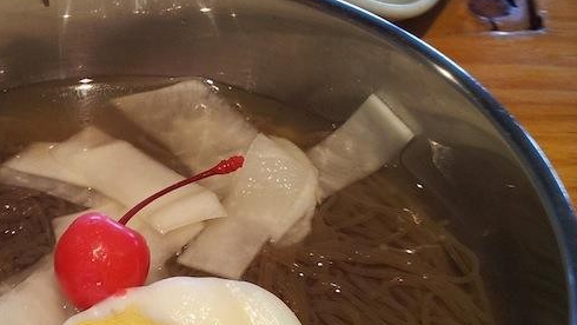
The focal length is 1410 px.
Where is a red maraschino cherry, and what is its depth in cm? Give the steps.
Position in the image: (113, 246)
Endpoints: (61, 286), (240, 154)
Size in the image = sqrt((240 - 61)**2 + (286 - 154)**2) = 222 px
Actual size ~ 4.7 cm
Distance = focal length * actual size / size in the image = 1410 * 4.7 / 222 = 29.9 cm
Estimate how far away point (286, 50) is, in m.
0.327
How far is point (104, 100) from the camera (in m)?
0.349
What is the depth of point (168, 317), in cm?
29.3
